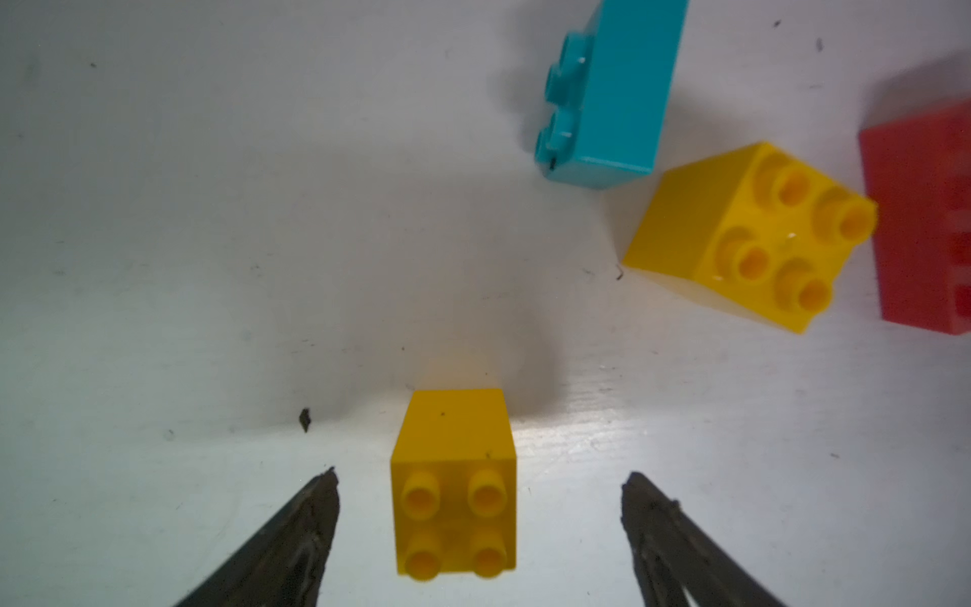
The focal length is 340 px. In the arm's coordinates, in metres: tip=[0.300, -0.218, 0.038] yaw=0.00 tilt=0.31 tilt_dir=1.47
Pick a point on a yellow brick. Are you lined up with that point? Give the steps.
Yellow brick: pixel (453, 489)
Spot straight below the gripper: (480, 491)
Error right in the picture ≈ -0.007 m
Error up in the picture ≈ 0.007 m
Picture right, in the arm's axes = (cos(yaw), sin(yaw)) = (cos(0.00), sin(0.00)) = (1.000, 0.000)
Picture up, in the arm's axes = (-sin(yaw), cos(yaw)) = (0.000, 1.000)
Move = error right × picture right + error up × picture up = -0.007 × (1.000, 0.000) + 0.007 × (0.000, 1.000) = (-0.007, 0.007) m
New position = tip + move = (0.300, -0.218) + (-0.007, 0.007) = (0.293, -0.211) m
Length of the move = √((-0.007)² + 0.007²) = 0.010 m
Lined up (within 0.02 m)? 0.010 < 0.02, so yes
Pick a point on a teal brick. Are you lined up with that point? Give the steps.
Teal brick: pixel (609, 95)
Spot straight below the gripper: (480, 491)
Error right in the picture ≈ 0.030 m
Error up in the picture ≈ 0.096 m
Picture right, in the arm's axes = (cos(yaw), sin(yaw)) = (cos(0.00), sin(0.00)) = (1.000, 0.000)
Picture up, in the arm's axes = (-sin(yaw), cos(yaw)) = (0.000, 1.000)
Move = error right × picture right + error up × picture up = 0.030 × (1.000, 0.000) + 0.096 × (0.000, 1.000) = (0.030, 0.096) m
New position = tip + move = (0.300, -0.218) + (0.030, 0.096) = (0.330, -0.122) m
Length of the move = √(0.030² + 0.096²) = 0.101 m
Lined up (within 0.02 m)? 0.101 ≥ 0.02, so no
